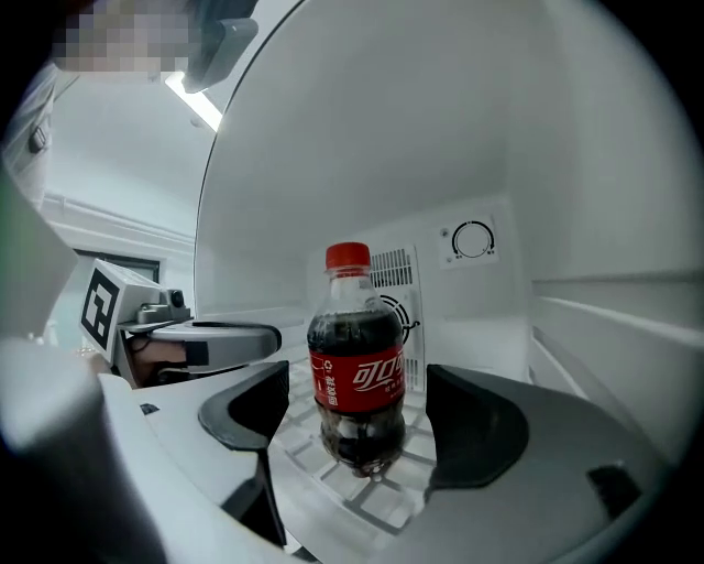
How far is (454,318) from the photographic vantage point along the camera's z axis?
0.166m

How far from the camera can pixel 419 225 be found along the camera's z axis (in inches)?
7.47

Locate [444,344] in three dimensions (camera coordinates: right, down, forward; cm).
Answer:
(10.7, 7.2, 17.3)

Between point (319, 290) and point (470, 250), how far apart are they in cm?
24.2

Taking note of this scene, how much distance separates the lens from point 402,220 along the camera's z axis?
200mm

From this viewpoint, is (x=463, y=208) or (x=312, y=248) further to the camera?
(x=312, y=248)

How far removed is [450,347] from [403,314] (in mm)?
69

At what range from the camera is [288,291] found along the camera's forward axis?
29.9cm

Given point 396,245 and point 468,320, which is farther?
point 396,245

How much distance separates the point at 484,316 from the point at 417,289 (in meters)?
0.081

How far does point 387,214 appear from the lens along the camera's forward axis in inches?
7.87

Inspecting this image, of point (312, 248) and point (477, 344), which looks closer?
point (477, 344)

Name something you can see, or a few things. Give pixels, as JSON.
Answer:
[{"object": "red cap", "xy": [347, 256]}, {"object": "grid shelf", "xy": [330, 501]}, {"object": "cola bottle", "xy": [358, 364]}]

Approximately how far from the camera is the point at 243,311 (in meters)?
0.242

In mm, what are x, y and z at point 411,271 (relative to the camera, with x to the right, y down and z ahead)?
(73, -14, 198)

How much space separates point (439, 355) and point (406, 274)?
0.106m

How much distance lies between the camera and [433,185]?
153mm

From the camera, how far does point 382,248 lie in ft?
0.735
